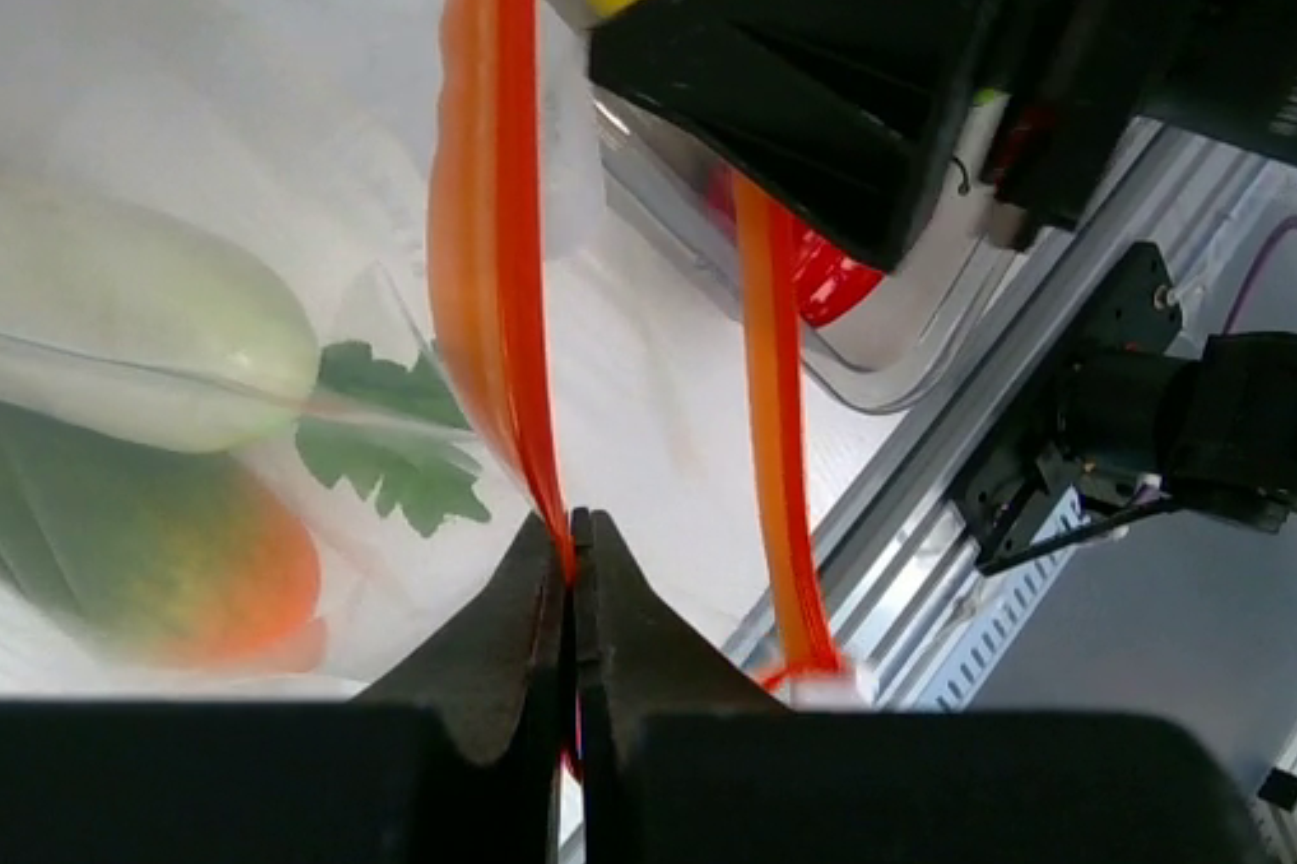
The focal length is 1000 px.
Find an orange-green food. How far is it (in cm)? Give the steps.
Position in the image: (164, 556)
Endpoints: (72, 628), (116, 440)
Apparent span = sqrt((116 - 72)**2 + (628 - 440)**2) = 193 px
Physical span ~ 6.0 cm
Depth = focal length * physical span / apparent span = 1000 * 6.0 / 193 = 31.1 cm
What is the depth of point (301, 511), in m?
0.335
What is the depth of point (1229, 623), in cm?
70.8
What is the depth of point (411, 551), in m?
0.362
